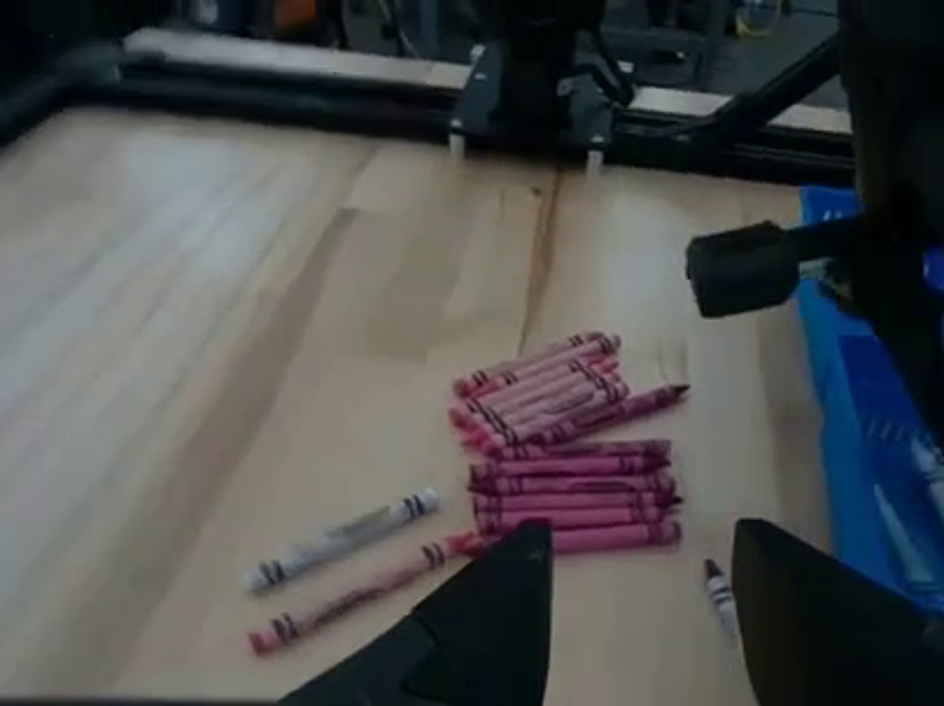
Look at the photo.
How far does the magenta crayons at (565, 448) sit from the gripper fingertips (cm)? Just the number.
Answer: 24.0
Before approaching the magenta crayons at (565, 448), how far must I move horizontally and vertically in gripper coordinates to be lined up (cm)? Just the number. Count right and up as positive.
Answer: (-1.8, -7.3)
